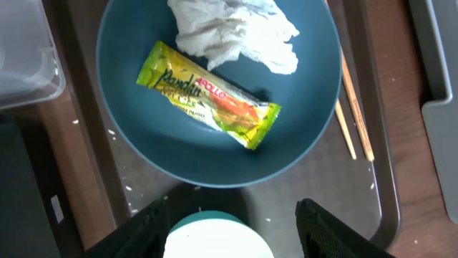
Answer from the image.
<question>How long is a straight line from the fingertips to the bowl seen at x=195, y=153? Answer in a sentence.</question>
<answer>Distance from the claw tips to the bowl seen at x=195, y=153 is estimated at 13.1 centimeters.</answer>
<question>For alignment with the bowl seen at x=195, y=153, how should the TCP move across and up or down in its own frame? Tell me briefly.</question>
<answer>Move 3.3 centimeters left and 4.5 centimeters down.</answer>
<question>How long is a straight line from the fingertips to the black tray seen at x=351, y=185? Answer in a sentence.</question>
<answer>Distance from the claw tips to the black tray seen at x=351, y=185 is estimated at 22.2 centimeters.</answer>
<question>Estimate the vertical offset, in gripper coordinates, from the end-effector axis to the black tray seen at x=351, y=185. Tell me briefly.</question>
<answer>It's 10.2 centimeters down in the gripper's frame.</answer>
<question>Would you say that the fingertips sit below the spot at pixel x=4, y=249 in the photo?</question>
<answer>No.</answer>
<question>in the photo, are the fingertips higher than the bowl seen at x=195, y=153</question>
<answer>No.</answer>
